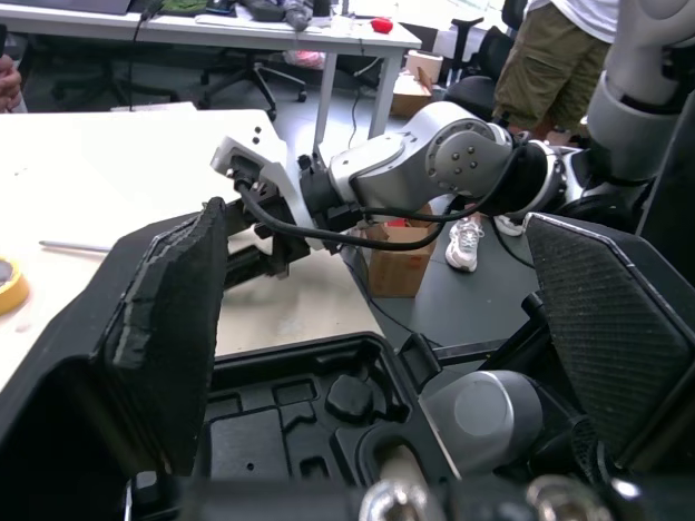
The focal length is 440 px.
Work out whether the point at (189,36) or the point at (211,468) is the more distant one.
[1] the point at (189,36)
[2] the point at (211,468)
Answer:
[1] the point at (189,36)
How much distance separates the camera from the point at (603,130)?
[1] 12.5 in
[2] 7.7 in
[3] 20.3 in
[4] 33.0 in
Answer:
[1] 12.5 in
Ranking the point at (274,332) and the point at (370,50) by distance from the camera, which comes out farther?
[1] the point at (370,50)
[2] the point at (274,332)
Answer:
[1] the point at (370,50)
Estimate depth: the point at (380,184).
[1] 13.0 in
[2] 7.3 in
[3] 4.1 in
Answer:
[1] 13.0 in
